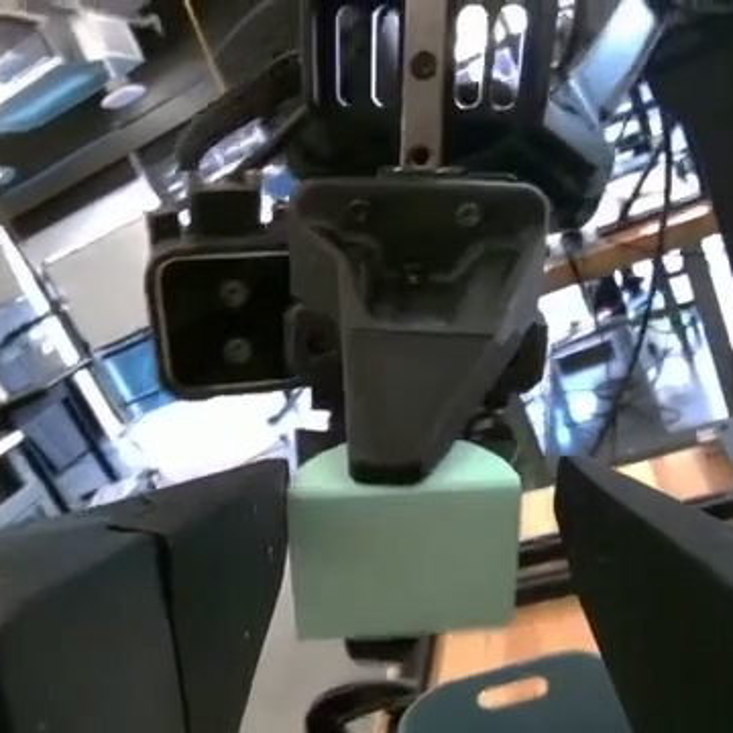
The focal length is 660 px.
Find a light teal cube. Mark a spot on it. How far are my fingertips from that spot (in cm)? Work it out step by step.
Where the fingertips would meet: at (421, 488), depth ≈ 11.0 cm
Light teal cube: at (402, 548), depth ≈ 10.3 cm
Ahead = object depth − fingertip depth = 10.3 − 11.0 = -0.7 cm
Right of the fingertips ≈ -0.4 cm
Down from the fingertips ≈ 0.8 cm
Straight-line distance = √(ahead² + right² + down²) = √((-0.7)² + (-0.4)² + 0.8²) = 1.1 cm
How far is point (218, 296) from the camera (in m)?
0.199
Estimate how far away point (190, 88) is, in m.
4.667
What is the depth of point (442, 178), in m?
0.152
